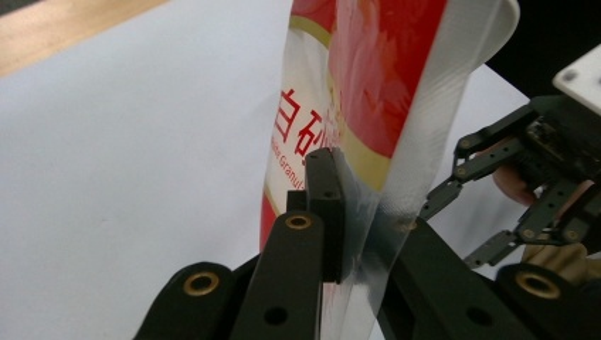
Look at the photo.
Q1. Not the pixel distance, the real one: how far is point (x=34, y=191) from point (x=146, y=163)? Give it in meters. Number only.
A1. 0.083

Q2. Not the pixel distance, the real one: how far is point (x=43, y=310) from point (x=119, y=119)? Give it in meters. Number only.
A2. 0.163

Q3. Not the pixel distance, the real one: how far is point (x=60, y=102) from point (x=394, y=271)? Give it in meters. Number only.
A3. 0.330

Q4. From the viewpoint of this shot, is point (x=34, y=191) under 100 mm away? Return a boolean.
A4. false

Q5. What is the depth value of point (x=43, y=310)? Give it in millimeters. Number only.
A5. 213

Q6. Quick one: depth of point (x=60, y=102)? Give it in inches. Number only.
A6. 10.9

